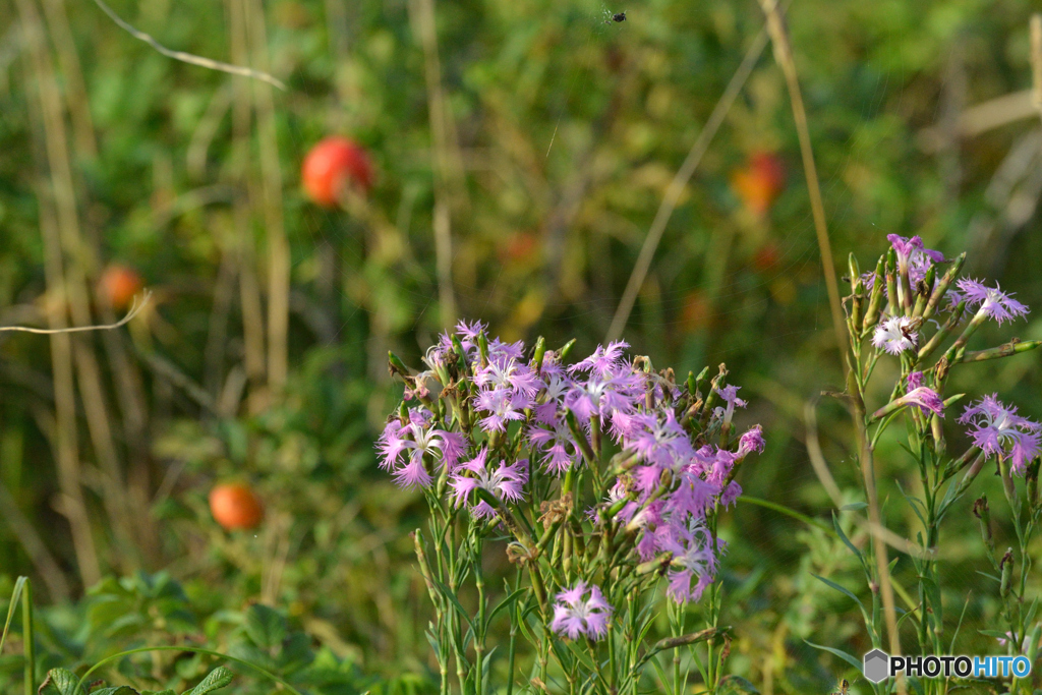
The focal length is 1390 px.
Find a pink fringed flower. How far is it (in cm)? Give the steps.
Position in the image: (487, 481)
Edges: (450, 486), (527, 476)
Span in the image = √((527 − 450)² + (486 − 476)²) = 78 px
Actual span ≈ 3.1 cm
Distance from the camera = focal length × actual span ÷ span in the image = 1390 × 3.1 ÷ 78 = 55.2 cm
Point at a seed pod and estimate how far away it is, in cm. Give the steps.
Position in the image: (875, 295)
Edges: (867, 330), (882, 256)
Span in the image = √((882 − 867)² + (330 − 256)²) = 76 px
Actual span ≈ 3.2 cm
Distance from the camera = focal length × actual span ÷ span in the image = 1390 × 3.2 ÷ 76 = 58.5 cm
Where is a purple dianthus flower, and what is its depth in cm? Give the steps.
Position in the image: (991, 300)
Edges: (958, 284), (1024, 314)
Span in the image = √((1024 − 958)² + (314 − 284)²) = 72 px
Actual span ≈ 3.1 cm
Distance from the camera = focal length × actual span ÷ span in the image = 1390 × 3.1 ÷ 72 = 59.8 cm
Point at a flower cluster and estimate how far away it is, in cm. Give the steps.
Position in the image: (563, 444)
Edges: (403, 403), (726, 507)
Span in the image = √((726 − 403)² + (507 − 403)²) = 339 px
Actual span ≈ 13.6 cm
Distance from the camera = focal length × actual span ÷ span in the image = 1390 × 13.6 ÷ 339 = 55.8 cm
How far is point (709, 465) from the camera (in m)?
0.56
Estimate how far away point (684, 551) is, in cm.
53.6
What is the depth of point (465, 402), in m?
0.57
